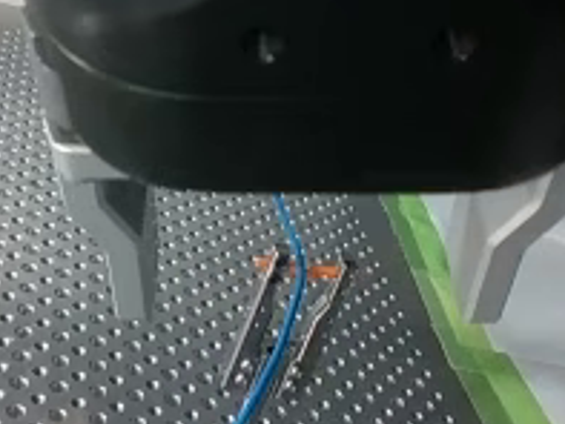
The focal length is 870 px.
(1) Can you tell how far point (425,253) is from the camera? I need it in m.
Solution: Point (425,253) sits about 0.691 m away.
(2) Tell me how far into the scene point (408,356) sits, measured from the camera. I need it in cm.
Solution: The depth is 56.1 cm.
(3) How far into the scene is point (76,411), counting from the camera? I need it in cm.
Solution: About 42.7 cm.
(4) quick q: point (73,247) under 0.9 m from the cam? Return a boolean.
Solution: True
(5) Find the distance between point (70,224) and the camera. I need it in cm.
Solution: Its depth is about 56.8 cm.
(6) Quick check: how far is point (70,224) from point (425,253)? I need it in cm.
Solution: It comes to 28.2 cm.
